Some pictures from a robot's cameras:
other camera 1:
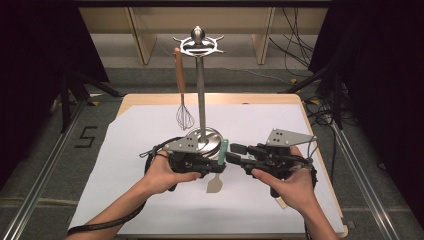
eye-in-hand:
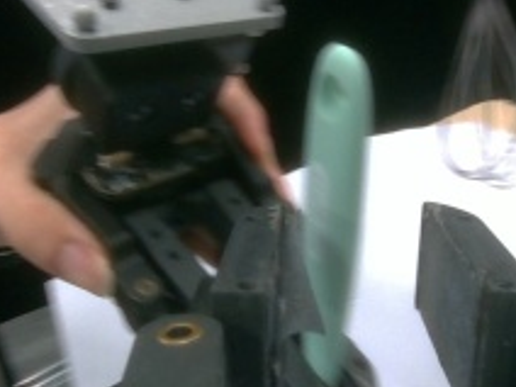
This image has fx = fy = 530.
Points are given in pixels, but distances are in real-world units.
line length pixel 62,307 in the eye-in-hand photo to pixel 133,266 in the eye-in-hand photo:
13.8 in
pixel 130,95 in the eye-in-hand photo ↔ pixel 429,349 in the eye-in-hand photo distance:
10.9 in
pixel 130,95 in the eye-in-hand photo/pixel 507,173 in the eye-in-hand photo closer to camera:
pixel 130,95 in the eye-in-hand photo
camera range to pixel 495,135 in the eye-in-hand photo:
21.9 in
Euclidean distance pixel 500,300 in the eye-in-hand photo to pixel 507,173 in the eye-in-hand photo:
18.7 in
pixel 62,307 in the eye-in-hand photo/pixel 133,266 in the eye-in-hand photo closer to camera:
pixel 133,266 in the eye-in-hand photo
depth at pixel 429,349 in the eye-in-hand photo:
13.8 in
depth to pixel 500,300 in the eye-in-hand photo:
2.7 in
